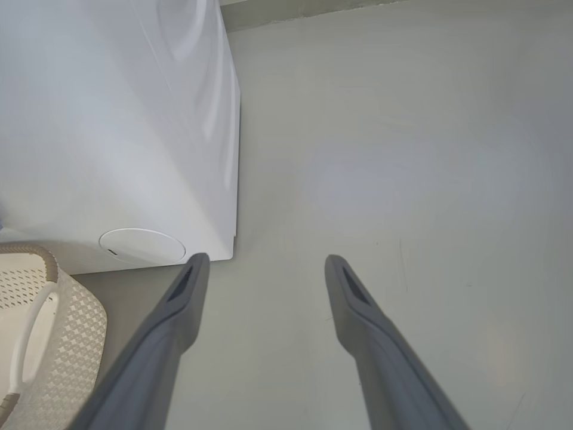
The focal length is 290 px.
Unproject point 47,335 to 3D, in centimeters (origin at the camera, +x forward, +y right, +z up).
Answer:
(28.5, -25.7, -13.0)

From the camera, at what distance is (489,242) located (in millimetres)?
407

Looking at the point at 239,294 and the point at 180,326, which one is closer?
the point at 180,326

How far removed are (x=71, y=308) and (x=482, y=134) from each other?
65.8 centimetres

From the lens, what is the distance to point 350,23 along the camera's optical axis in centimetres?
75.0

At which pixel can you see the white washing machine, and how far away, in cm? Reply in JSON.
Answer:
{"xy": [85, 119], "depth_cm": 19.9}

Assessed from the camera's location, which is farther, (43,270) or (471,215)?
(471,215)

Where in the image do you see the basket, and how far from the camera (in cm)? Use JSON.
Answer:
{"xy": [49, 269], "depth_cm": 29.7}

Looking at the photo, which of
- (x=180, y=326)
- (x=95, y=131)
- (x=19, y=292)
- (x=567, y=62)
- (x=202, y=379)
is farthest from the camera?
(x=567, y=62)

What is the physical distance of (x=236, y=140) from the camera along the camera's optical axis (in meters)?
0.515

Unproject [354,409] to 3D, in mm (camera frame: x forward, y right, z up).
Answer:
(322, 74, -213)

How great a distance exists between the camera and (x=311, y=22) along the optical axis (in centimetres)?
77.9

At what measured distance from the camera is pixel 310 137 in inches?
21.79

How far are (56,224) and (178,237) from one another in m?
0.140

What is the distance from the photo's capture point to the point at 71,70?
0.168 m

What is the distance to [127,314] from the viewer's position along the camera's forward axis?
407 millimetres

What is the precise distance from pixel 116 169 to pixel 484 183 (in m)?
0.494

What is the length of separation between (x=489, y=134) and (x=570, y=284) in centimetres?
26.0

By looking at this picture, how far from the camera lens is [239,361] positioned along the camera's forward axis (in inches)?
14.23
